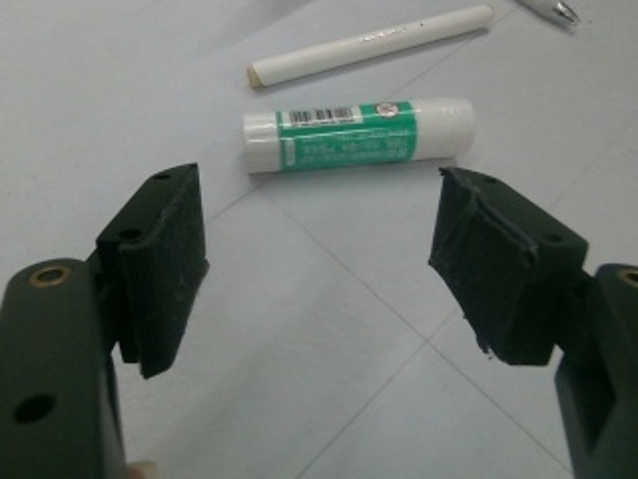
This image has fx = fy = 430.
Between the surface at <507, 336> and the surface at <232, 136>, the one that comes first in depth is the surface at <507, 336>.
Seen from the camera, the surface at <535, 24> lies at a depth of 26.2 centimetres.
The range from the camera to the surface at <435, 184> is 19.3 centimetres.
